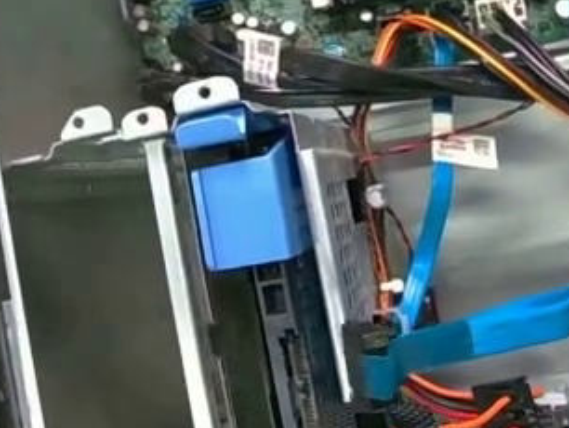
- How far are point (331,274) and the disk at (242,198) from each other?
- 31 millimetres
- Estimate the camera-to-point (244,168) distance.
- 186 millimetres
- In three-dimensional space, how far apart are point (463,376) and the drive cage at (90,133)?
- 211 millimetres
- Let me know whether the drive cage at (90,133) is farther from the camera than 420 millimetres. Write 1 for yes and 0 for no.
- 0
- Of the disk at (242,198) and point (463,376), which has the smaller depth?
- the disk at (242,198)
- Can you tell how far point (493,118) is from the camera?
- 265 millimetres
